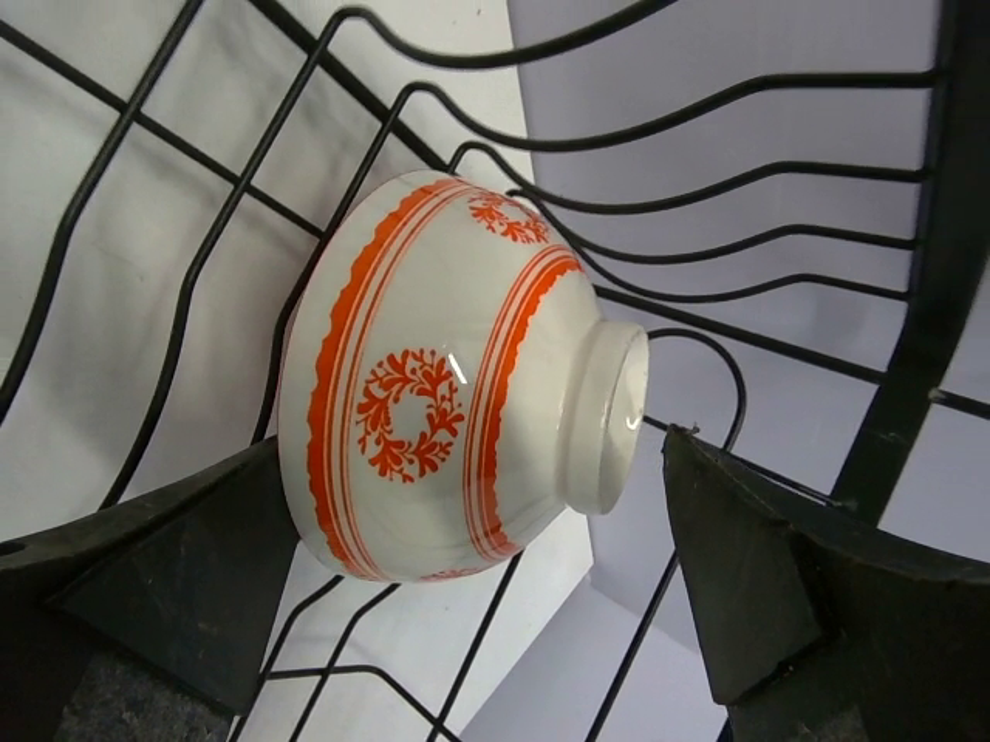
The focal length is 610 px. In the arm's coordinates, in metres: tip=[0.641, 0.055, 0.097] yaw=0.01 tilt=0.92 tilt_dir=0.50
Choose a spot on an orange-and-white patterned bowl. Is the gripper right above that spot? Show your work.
Orange-and-white patterned bowl: pixel (461, 394)
Where the gripper would land: (485, 443)
Offset right in the image ≈ -0.020 m
Offset up in the image ≈ 0.027 m
Image right, in the arm's axes = (cos(yaw), sin(yaw)) = (cos(0.01), sin(0.01)) = (1.000, 0.010)
Image up, in the arm's axes = (-sin(yaw), cos(yaw)) = (-0.010, 1.000)
Move = offset right × image right + offset up × image up = -0.020 × (1.000, 0.010) + 0.027 × (-0.010, 1.000) = (-0.020, 0.027) m
Target = tip + move = (0.641, 0.055) + (-0.020, 0.027) = (0.621, 0.082) m
Length of the move = √((-0.020)² + 0.027²) = 0.034 m
Lined up (within 0.02 m)? 0.034 ≥ 0.02, so no
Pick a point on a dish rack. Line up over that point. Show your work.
Dish rack: pixel (947, 248)
Where the gripper would land: (485, 443)
Offset right in the image ≈ 0.074 m
Offset up in the image ≈ 0.046 m
Image right, in the arm's axes = (cos(yaw), sin(yaw)) = (cos(0.01), sin(0.01)) = (1.000, 0.010)
Image up, in the arm's axes = (-sin(yaw), cos(yaw)) = (-0.010, 1.000)
Move = offset right × image right + offset up × image up = 0.074 × (1.000, 0.010) + 0.046 × (-0.010, 1.000) = (0.074, 0.047) m
Target = tip + move = (0.641, 0.055) + (0.074, 0.047) = (0.715, 0.102) m
Length of the move = √(0.074² + 0.047²) = 0.088 m
Already lined up (within 0.02 m)? 0.088 ≥ 0.02, so no
